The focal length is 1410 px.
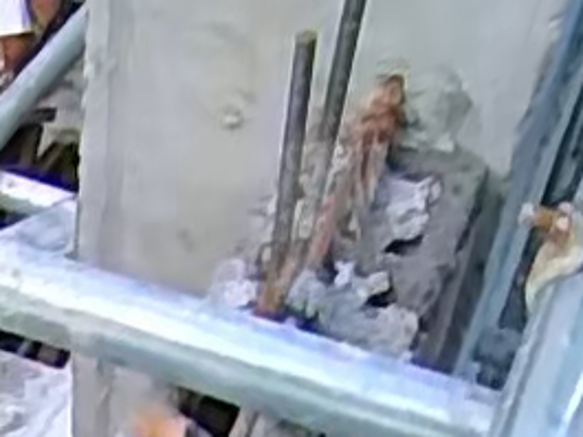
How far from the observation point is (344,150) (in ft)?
2.98

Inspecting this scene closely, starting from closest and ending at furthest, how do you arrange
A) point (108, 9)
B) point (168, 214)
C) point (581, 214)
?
1. point (581, 214)
2. point (108, 9)
3. point (168, 214)

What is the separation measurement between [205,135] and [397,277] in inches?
10.01

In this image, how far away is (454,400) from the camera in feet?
2.31

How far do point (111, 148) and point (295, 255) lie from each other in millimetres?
387

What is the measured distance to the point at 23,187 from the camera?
1.84 m

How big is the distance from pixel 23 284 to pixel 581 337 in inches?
11.36

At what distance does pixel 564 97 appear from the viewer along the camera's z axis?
93.7cm

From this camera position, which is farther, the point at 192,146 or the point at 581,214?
the point at 192,146

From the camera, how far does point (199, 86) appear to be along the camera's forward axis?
3.371 feet

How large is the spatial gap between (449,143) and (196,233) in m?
0.24

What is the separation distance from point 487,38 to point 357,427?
0.32m

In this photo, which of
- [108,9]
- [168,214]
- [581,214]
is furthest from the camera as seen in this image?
[168,214]

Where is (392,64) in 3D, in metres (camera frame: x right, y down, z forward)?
(0.065, -0.100, 0.948)

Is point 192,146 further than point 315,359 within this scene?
Yes

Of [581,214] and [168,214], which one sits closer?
[581,214]

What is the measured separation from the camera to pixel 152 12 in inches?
39.44

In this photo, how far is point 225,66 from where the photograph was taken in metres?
1.02

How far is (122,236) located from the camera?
1.18 m

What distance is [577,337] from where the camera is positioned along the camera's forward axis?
2.240 feet

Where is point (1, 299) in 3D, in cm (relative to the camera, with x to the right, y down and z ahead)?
(-15.5, 4.3, 74.4)

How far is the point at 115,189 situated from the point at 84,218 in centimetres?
5.3

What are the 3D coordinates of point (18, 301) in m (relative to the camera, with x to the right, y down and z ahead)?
(-0.146, 0.044, 0.745)
